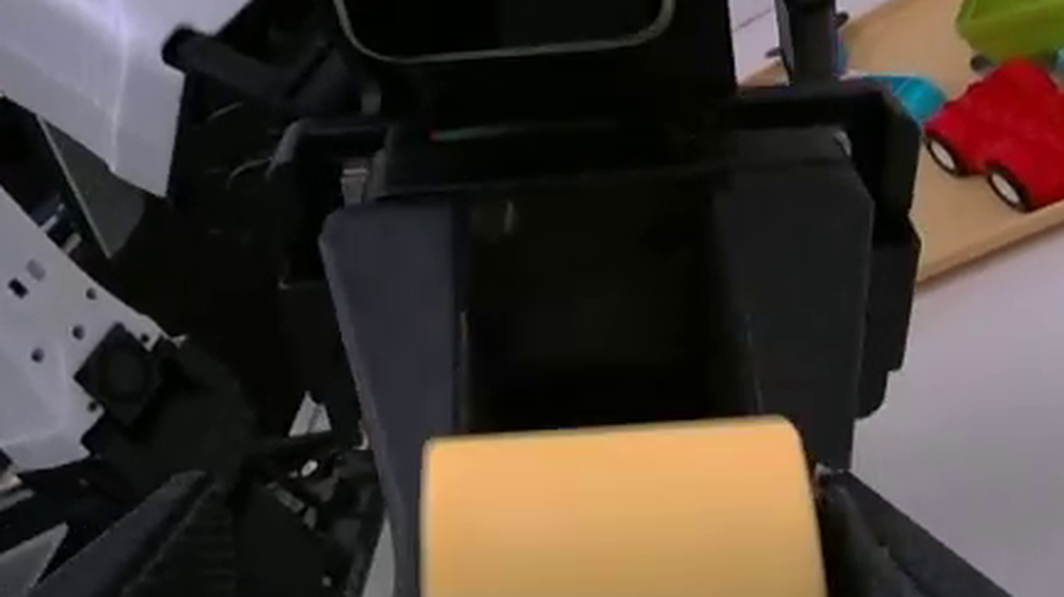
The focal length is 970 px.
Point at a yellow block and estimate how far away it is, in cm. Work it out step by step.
Location: (627, 583)
Opposite edges: (423, 581), (824, 581)
Apparent size = 824 - 423 = 401 px
Real size ≈ 3.2 cm
Depth = focal length × real size / apparent size = 970 × 3.2 / 401 = 7.7 cm
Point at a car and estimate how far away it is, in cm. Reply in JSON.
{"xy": [1043, 141], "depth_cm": 42.8}
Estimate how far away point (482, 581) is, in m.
0.078
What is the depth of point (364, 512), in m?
0.504
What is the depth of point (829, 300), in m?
0.122
